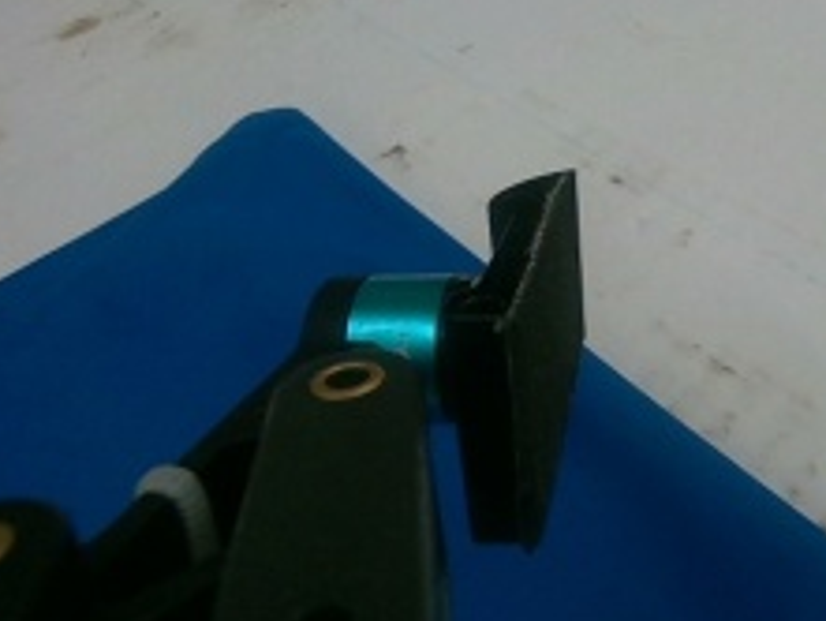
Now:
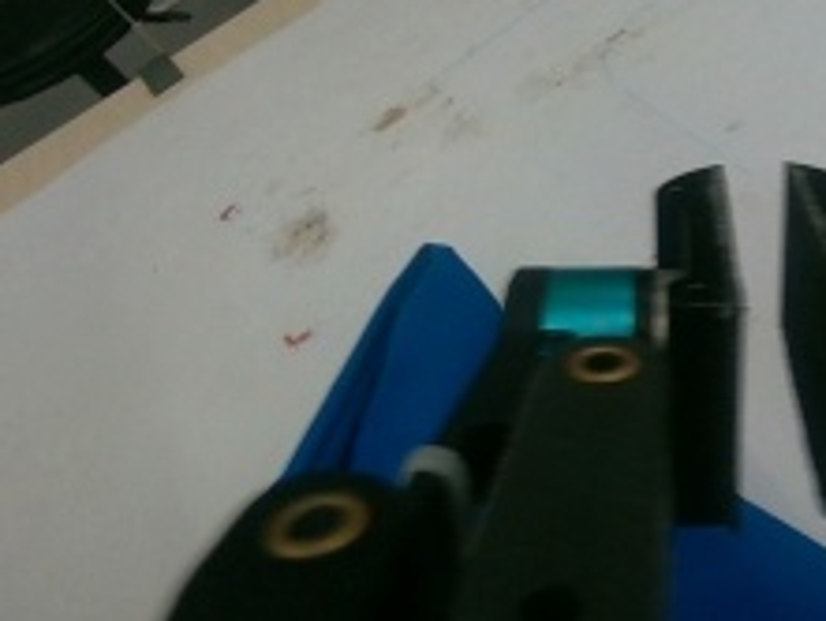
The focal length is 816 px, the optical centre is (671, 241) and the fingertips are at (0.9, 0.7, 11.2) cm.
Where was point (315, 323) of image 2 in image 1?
out of view
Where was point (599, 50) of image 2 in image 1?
out of view
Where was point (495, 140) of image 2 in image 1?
[209, 52]
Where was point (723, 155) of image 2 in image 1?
[455, 71]
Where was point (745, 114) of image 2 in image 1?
[478, 37]
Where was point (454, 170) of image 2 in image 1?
[158, 78]
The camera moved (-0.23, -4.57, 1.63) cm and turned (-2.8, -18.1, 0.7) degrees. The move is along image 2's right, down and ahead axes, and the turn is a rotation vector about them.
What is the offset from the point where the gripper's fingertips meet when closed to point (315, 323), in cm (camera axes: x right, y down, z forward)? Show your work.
In image 1: out of view, so can't triangulate
Depth: about 28.9 cm
Right of the camera = (x - centre x) * depth / focal length = (315 - 671) * 28.9 / 816 = -12.6 cm
Down from the camera = (y - centre y) * depth / focal length = (323 - 241) * 28.9 / 816 = 2.9 cm
Offset = (right, down, depth) - fingertips = (-12.6, 2.9, 28.9) - (0.9, 0.7, 11.2) = (-13.5, 2.2, 17.7) cm
Is that point where the fingertips would close? no
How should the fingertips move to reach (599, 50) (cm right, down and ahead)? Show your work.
In image 1: out of view, so can't triangulate
Depth: about 34.6 cm
Right of the camera = (x - centre x) * depth / focal length = (599 - 671) * 34.6 / 816 = -3.1 cm
Down from the camera = (y - centre y) * depth / focal length = (50 - 241) * 34.6 / 816 = -8.1 cm
Offset = (right, down, depth) - fingertips = (-3.1, -8.1, 34.6) - (0.9, 0.7, 11.2) = (-4.0, -8.8, 23.4) cm
Is that point where the fingertips would close? no
